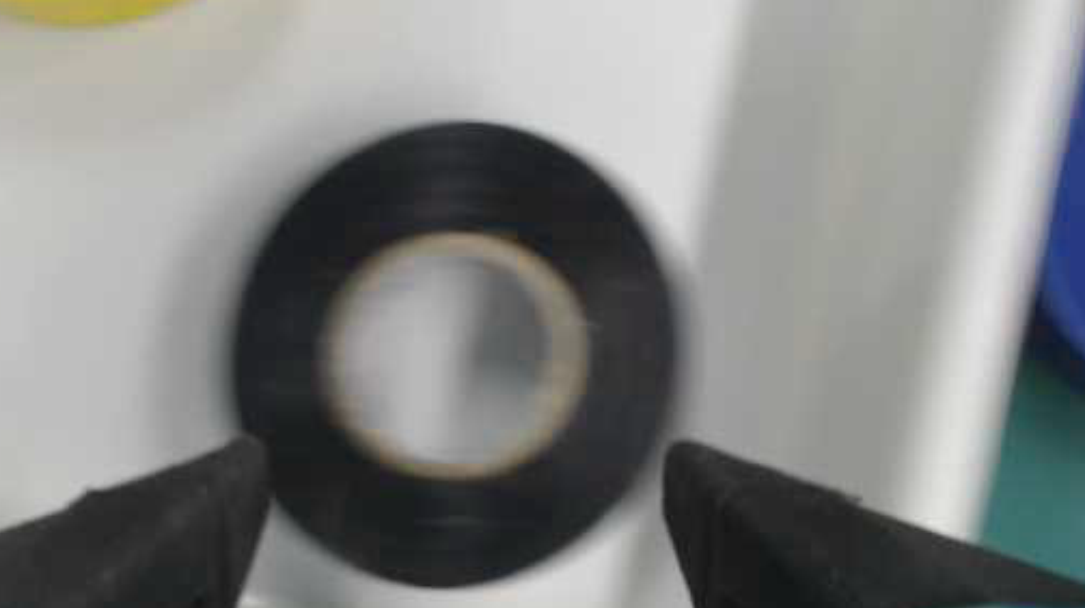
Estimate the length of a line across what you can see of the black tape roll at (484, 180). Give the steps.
Actual span ≈ 6.7 cm
Edges: (362, 149), (546, 555)
Span in pixels = √((546 - 362)² + (555 - 149)²) = 446 px
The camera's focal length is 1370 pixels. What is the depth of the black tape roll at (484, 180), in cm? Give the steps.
Distance = focal length × actual span / span in pixels = 1370 × 6.7 / 446 = 20.6 cm
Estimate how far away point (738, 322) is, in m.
0.219
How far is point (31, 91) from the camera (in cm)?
22.9
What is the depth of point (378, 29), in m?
0.225
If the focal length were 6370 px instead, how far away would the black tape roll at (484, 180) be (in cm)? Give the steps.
Distance = focal length × actual span / span in pixels = 6370 × 6.7 / 446 = 95.7 cm
